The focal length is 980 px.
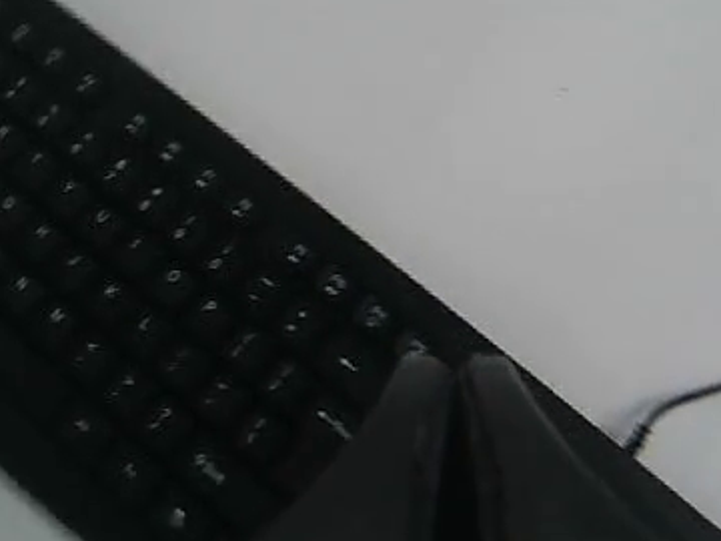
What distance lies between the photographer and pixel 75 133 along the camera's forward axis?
0.403 metres

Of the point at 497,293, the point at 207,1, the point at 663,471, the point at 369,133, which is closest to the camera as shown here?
the point at 663,471

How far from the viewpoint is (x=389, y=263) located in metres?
0.368

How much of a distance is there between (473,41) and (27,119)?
0.601ft

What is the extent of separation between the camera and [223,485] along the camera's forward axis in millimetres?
354

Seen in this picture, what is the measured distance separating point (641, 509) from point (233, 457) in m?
0.140

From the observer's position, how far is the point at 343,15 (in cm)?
41.5

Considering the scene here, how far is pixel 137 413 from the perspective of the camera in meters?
0.367

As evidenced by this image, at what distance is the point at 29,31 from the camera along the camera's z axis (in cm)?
42.1

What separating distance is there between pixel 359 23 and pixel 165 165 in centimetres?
10.0

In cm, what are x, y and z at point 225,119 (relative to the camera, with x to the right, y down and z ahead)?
(-5.6, -6.3, 41.4)

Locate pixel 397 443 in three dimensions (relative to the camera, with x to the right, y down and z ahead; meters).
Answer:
(0.004, 0.016, 0.093)

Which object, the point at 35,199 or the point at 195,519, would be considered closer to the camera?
the point at 195,519

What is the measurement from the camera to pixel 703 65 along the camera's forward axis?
37.6cm

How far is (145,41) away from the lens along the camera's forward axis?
43.2 cm

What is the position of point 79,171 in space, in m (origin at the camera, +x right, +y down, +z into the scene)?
(-0.110, -0.040, 0.399)

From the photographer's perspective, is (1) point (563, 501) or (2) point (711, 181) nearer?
(1) point (563, 501)

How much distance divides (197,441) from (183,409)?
0.013 metres

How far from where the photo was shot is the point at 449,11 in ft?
1.321

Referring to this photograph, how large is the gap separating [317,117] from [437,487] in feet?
1.066

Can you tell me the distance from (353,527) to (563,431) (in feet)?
0.879

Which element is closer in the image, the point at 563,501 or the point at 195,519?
the point at 563,501

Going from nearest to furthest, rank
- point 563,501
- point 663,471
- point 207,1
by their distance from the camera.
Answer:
point 563,501, point 663,471, point 207,1
